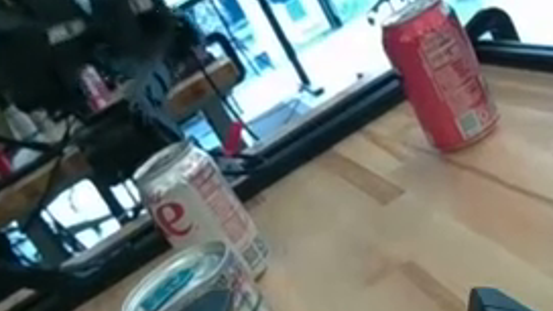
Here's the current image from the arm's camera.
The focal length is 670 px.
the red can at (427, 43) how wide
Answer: 6.3 cm
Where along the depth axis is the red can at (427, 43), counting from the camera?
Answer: 53.3 cm
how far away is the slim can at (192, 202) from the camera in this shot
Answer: 52.2 cm
